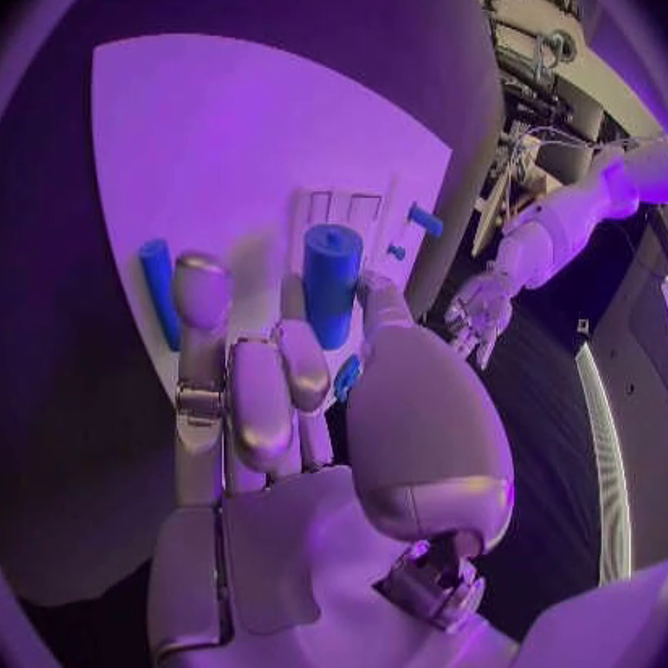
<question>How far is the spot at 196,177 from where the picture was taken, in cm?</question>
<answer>Approx. 8.7 cm.</answer>
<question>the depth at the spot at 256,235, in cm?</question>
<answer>Approx. 13.1 cm.</answer>
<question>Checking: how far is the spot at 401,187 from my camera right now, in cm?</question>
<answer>Approx. 22.0 cm.</answer>
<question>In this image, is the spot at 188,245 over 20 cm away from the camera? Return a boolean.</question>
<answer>False</answer>
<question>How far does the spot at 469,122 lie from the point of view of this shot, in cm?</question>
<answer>Approx. 27.5 cm.</answer>
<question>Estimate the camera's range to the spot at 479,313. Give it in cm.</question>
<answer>Approx. 35.8 cm.</answer>
